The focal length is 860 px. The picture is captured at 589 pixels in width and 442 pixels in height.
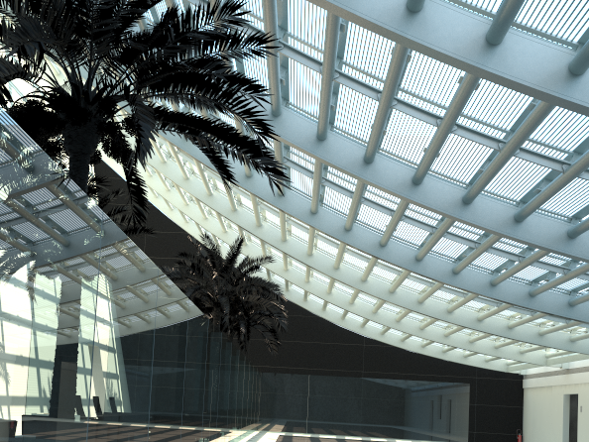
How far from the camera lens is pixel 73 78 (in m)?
10.6

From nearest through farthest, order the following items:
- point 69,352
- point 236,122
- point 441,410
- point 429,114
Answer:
point 69,352, point 429,114, point 236,122, point 441,410

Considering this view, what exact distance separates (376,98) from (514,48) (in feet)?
11.3

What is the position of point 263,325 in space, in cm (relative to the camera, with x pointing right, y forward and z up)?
(-136, 3754, -457)

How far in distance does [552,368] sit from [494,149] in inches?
962

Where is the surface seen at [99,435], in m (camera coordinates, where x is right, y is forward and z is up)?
(-1.60, 6.88, -1.76)

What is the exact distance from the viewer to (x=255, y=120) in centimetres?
1014

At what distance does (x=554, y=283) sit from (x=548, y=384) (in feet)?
57.1

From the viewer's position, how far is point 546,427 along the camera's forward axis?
35.7 m

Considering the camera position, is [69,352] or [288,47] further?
[288,47]

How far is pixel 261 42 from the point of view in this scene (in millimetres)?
10637

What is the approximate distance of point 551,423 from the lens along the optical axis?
3499 centimetres

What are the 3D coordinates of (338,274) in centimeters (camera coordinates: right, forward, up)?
(140, 2801, -173)

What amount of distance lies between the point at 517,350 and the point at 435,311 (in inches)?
288

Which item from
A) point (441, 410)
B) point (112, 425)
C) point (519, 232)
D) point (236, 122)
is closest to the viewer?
point (112, 425)

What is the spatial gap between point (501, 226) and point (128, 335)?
9.53m

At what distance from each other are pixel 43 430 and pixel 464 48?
6.76m

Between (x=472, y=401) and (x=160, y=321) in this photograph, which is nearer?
(x=160, y=321)

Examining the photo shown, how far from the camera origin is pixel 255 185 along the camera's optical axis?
22351 mm

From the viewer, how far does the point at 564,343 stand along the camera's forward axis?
27527 millimetres

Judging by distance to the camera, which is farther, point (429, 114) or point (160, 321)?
point (429, 114)

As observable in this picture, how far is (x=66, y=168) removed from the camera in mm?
35708

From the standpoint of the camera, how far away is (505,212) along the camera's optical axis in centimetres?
1596
